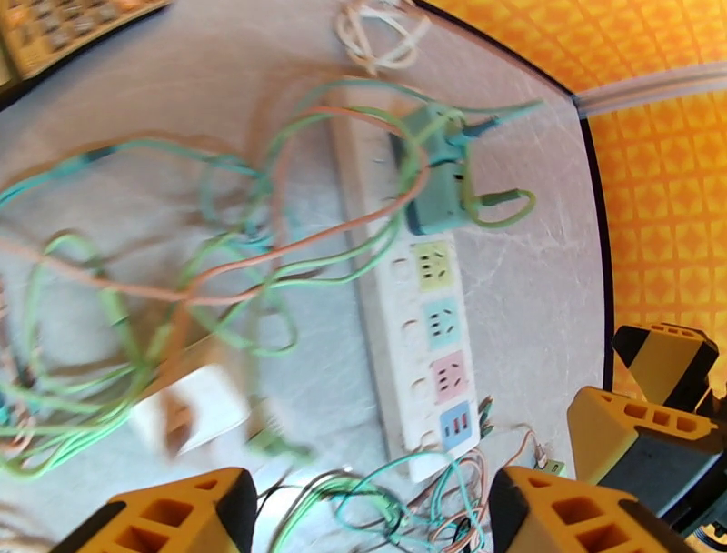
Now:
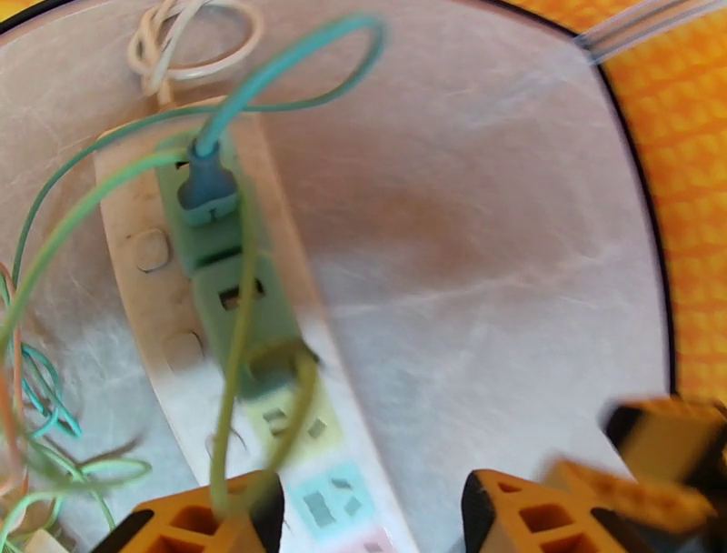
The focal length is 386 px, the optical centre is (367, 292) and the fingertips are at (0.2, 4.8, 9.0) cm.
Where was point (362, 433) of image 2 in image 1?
[459, 283]
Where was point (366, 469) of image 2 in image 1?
[459, 306]
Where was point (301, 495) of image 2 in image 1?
[428, 313]
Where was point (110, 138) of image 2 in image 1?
[355, 82]
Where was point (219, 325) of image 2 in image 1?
[452, 184]
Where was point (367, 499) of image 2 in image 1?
[457, 328]
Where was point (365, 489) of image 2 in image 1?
[457, 320]
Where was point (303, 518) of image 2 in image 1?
[427, 328]
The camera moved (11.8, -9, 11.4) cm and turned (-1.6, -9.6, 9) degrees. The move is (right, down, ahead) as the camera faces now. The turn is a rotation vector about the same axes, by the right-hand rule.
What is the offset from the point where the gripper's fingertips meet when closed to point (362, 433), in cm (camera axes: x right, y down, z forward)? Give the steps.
Match in image 1: (459, 283)
Lens distortion: small
Corrected for the turn = (459, 283) rotated by (1.6, 9.6, -9) degrees = (527, 251)
Disparity in y = 251 - 433 = -182 px
Pixels from centre = 251 - 292 = -41 px
Depth = (focal length * move down - pixels from centre * move ahead) / disparity = (386 * (-9) - (-41) * 11.4) / (-182) = (-3474 - (-467.4)) / (-182) = -3006.6 / (-182) = 16.5 cm
Right of the camera ≈ -0.2 cm
Down from the camera ≈ 6.3 cm
From the fingertips = (right, down, depth) - fingertips = (-0.2, 6.3, 16.5) - (0.2, 4.8, 9.0) = (-0.4, 1.5, 7.5) cm
Is that point where the fingertips would close? no
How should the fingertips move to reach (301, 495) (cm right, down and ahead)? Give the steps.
Match in image 1: (428, 313)
Lens distortion: too large to triangulate
Estimated depth ≈ 14.7 cm
Right of the camera ≈ -2.9 cm
Down from the camera ≈ 8.8 cm
From the fingertips = (right, down, depth) - fingertips = (-2.9, 8.8, 14.7) - (0.2, 4.8, 9.0) = (-3.1, 4.0, 5.7) cm
Is that point where the fingertips would close? no
